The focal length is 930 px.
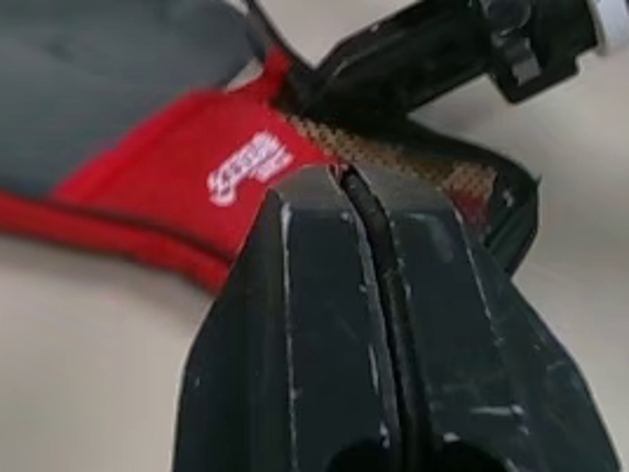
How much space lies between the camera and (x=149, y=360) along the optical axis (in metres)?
0.274

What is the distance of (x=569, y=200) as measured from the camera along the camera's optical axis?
1.166ft

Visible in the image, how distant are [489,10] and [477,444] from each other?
0.846 ft

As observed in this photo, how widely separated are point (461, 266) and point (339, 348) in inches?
0.56

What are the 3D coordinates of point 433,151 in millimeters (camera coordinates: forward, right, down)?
(340, 43, -31)

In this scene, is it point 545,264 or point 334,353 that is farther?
point 545,264

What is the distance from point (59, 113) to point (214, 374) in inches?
10.68

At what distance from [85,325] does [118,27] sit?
150 millimetres

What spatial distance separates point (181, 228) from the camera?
0.943 ft

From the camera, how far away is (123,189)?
298 millimetres

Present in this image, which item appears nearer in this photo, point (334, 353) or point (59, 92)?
point (334, 353)

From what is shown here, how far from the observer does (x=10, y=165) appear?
0.297m

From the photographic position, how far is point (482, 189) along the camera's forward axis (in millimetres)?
326

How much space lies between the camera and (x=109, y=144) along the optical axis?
1.026ft

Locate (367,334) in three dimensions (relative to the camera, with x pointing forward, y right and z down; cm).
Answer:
(6.7, 0.4, 0.7)

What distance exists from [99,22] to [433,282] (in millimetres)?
333

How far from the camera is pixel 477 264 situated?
75 millimetres

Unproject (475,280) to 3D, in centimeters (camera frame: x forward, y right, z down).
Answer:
(7.3, 1.2, 0.3)

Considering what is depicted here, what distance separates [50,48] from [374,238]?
30.8cm

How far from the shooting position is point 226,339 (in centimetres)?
7.3
